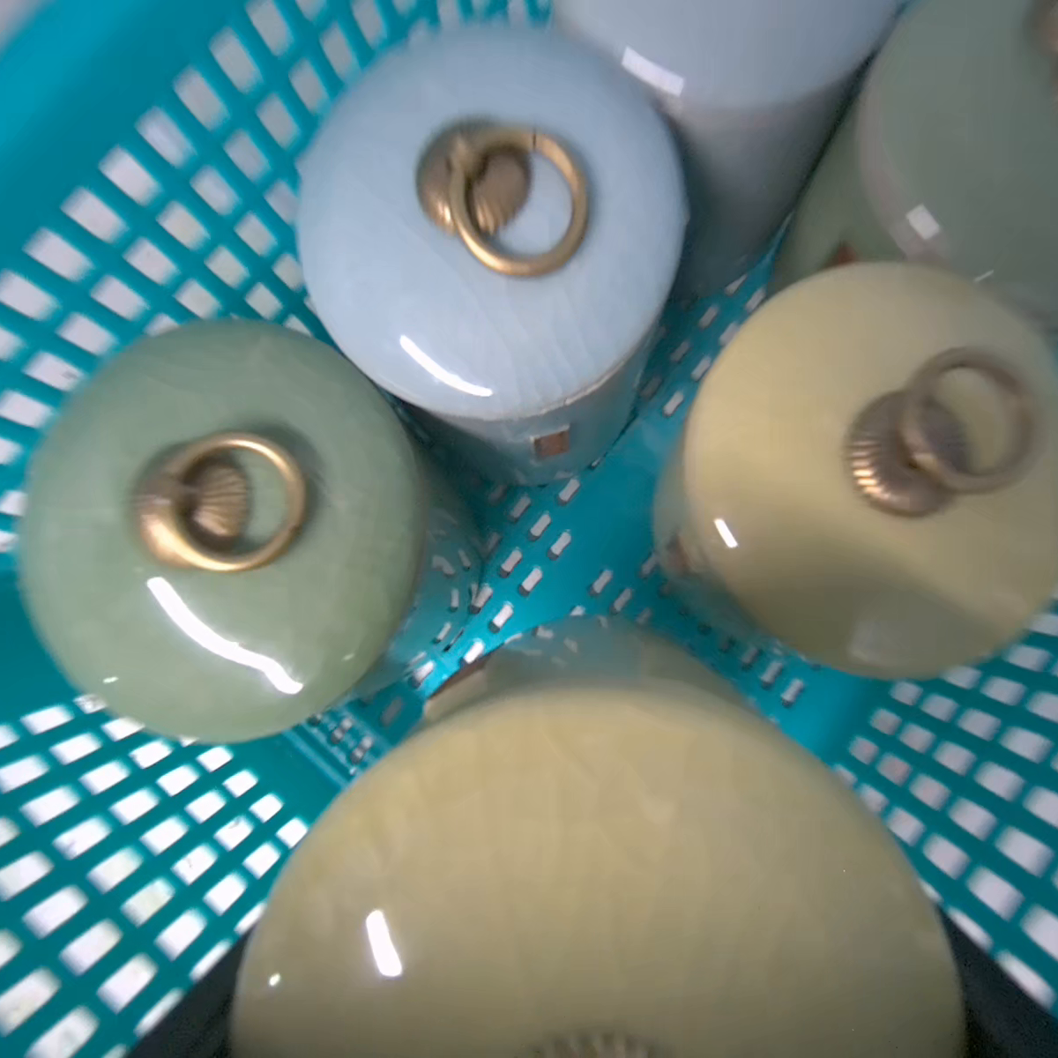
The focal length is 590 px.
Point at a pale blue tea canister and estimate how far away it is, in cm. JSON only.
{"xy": [491, 170], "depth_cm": 11.0}
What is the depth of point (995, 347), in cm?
11.2
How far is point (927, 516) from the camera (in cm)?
10.9
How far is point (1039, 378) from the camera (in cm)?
11.1
